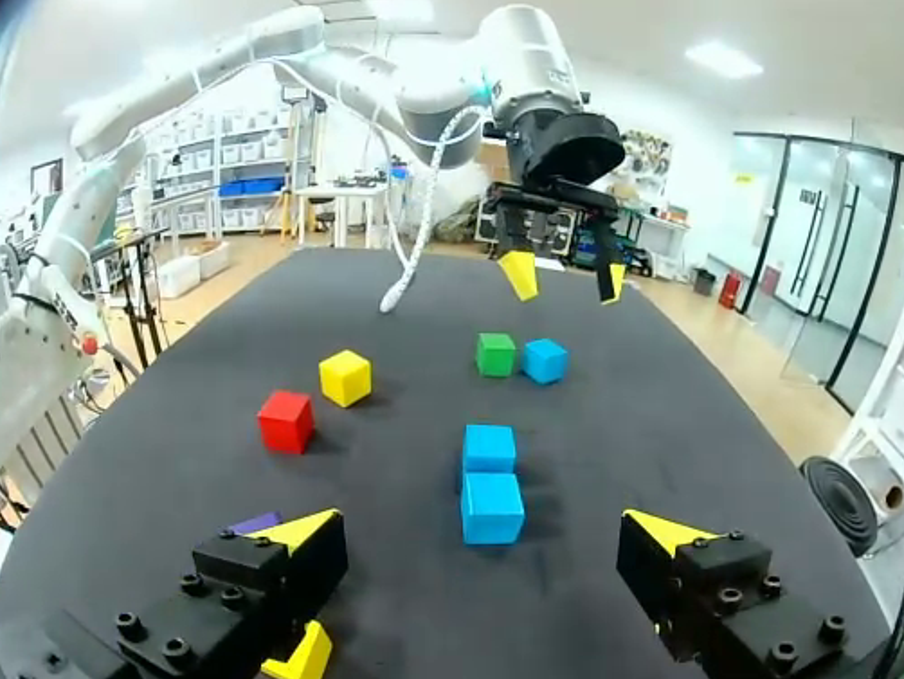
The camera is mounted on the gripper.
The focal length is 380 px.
Depth of the green cube at (x=494, y=346) from the viewer in cm? A rough figure will do. Format: JSON
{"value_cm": 35}
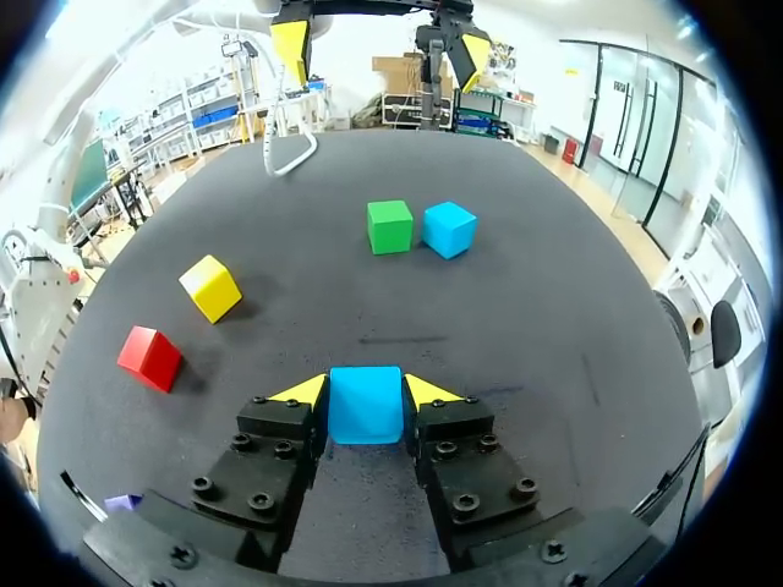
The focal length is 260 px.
Depth of the yellow cube at (x=208, y=281) from the viewer in cm? A rough figure will do. Format: JSON
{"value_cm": 14}
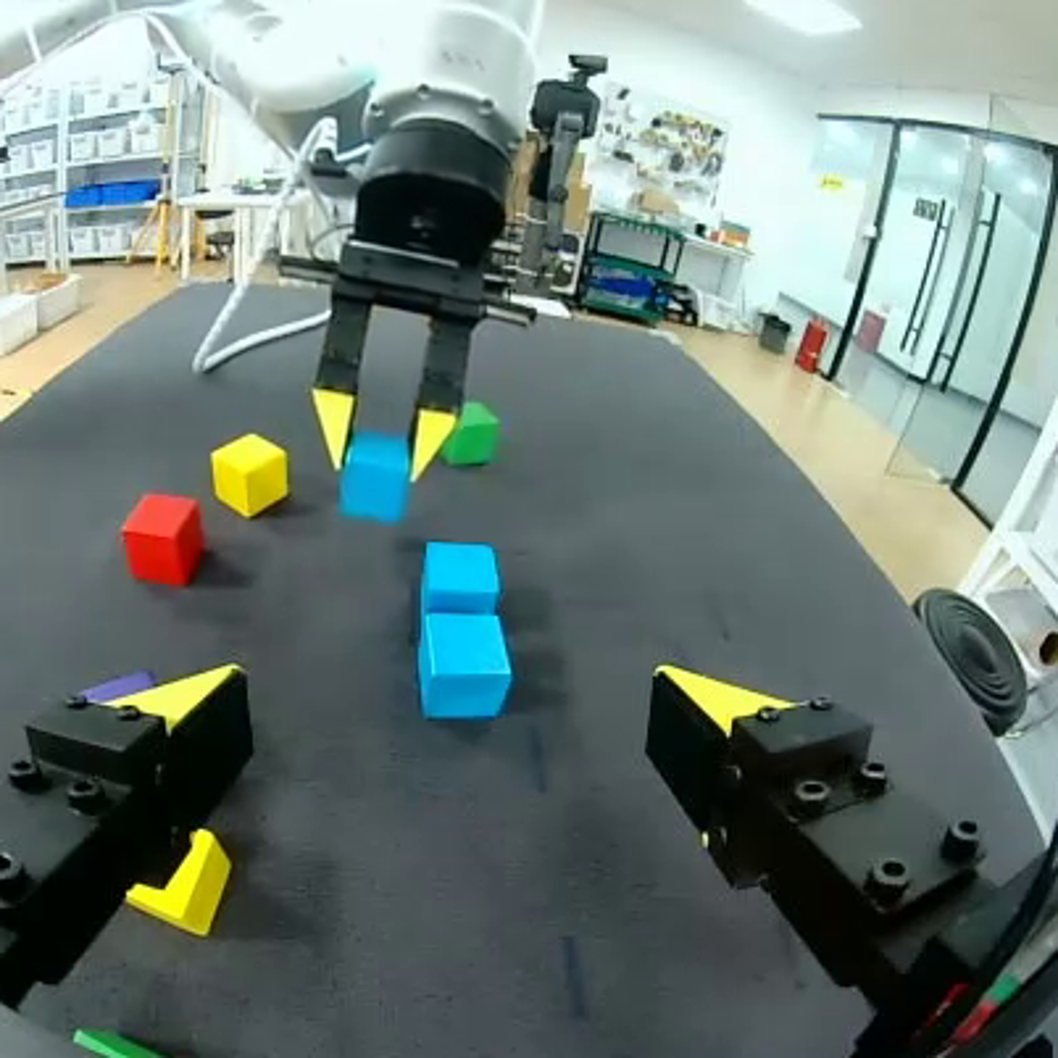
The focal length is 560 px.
Depth of the green cube at (x=472, y=440) from the viewer in cm? A rough figure will do. Format: JSON
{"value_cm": 35}
